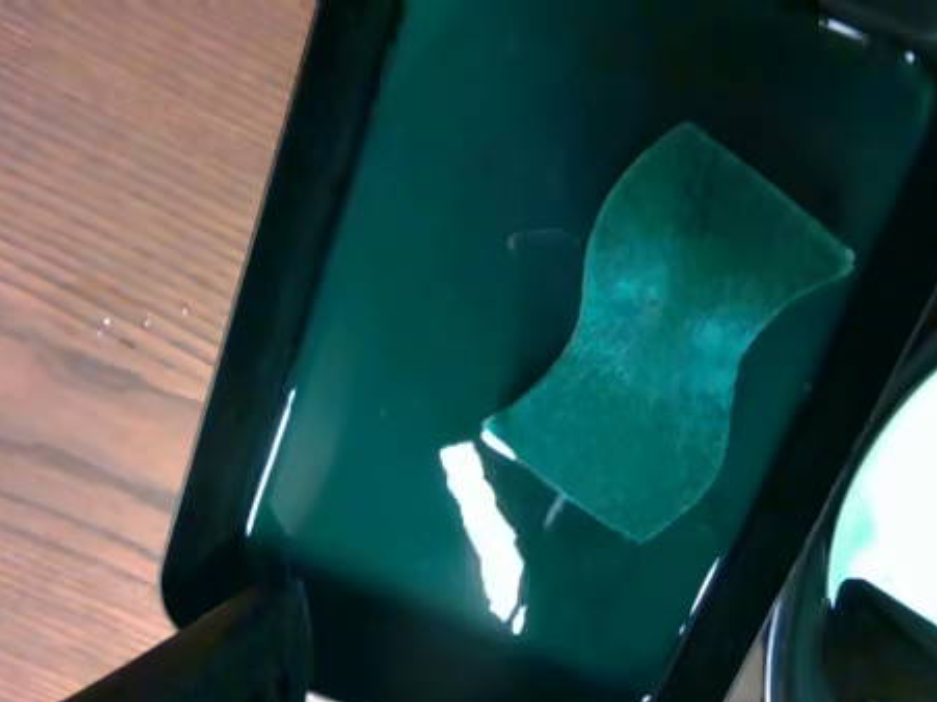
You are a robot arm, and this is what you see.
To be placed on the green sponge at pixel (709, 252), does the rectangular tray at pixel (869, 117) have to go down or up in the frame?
Down.
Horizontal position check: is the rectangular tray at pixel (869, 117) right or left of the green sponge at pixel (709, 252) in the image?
Right.
